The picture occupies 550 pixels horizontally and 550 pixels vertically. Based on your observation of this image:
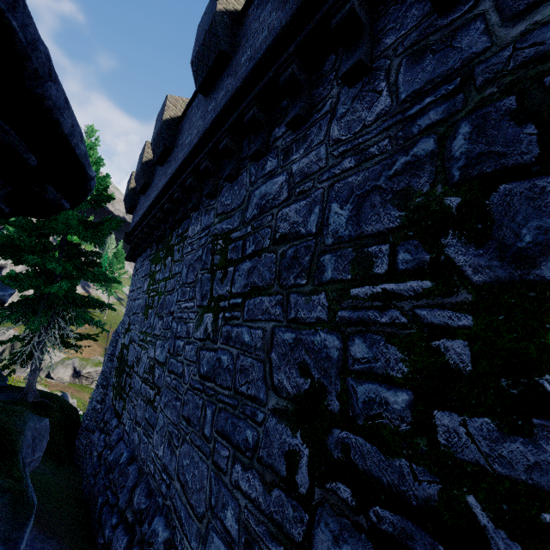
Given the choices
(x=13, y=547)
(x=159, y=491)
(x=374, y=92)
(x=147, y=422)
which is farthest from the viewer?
(x=147, y=422)

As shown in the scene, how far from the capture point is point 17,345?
37.2m

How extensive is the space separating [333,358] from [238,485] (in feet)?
7.37

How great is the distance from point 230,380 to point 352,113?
3.88 m

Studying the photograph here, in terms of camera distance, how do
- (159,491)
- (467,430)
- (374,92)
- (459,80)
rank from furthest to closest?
(159,491) → (374,92) → (459,80) → (467,430)

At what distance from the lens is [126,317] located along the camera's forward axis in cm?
1233

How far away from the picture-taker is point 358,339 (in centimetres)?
249

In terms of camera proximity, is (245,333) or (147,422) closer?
(245,333)

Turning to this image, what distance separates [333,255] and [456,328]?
1354mm

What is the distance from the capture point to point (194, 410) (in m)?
4.89

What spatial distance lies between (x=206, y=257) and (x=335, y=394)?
4.22 m

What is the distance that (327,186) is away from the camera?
10.7 ft

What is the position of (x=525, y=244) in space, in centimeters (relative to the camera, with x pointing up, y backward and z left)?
(19, -168, -153)

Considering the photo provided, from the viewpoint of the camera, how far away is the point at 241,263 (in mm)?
4586

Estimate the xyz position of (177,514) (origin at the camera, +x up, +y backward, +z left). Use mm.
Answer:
(-4008, -4605, 1634)

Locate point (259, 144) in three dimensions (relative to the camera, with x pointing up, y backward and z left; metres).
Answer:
(2.15, -4.54, 0.26)

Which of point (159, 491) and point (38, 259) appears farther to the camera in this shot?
point (38, 259)

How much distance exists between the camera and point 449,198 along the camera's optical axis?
210 centimetres

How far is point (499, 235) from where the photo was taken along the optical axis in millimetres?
1798

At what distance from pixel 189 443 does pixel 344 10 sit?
6.53 meters

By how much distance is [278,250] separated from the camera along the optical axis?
3.80m

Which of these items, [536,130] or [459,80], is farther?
[459,80]

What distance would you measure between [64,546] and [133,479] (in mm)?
1552
